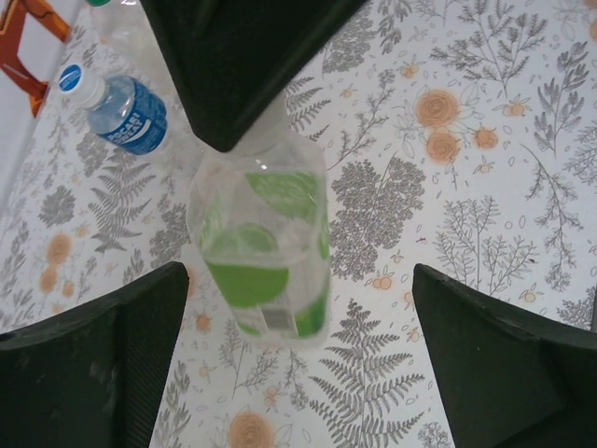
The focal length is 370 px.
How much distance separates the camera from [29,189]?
517mm

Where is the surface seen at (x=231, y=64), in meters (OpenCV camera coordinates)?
(-0.016, -0.040, 0.091)

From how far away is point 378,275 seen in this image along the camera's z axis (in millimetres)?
343

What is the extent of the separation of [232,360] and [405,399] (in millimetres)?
168

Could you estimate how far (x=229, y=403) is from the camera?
360mm

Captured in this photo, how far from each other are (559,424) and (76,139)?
0.588 m

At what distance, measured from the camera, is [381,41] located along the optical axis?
1.297ft

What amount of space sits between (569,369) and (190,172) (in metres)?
0.420

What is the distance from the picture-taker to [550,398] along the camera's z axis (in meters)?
0.069

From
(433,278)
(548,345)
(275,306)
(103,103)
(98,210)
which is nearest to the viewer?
(548,345)

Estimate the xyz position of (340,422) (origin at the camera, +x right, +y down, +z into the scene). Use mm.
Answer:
(40, 177, 325)

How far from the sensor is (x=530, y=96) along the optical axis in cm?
33.5

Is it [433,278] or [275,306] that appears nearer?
[433,278]

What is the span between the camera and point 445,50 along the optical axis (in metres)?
0.370

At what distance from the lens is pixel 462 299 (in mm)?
107

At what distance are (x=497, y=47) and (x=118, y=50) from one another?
395 millimetres

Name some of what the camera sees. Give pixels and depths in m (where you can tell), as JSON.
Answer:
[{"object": "blue cap", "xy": [70, 77], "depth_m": 0.297}, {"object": "blue-labelled bottle", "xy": [126, 112], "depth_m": 0.324}, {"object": "clear green-labelled bottle", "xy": [261, 252]}]

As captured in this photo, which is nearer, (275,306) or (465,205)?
(275,306)
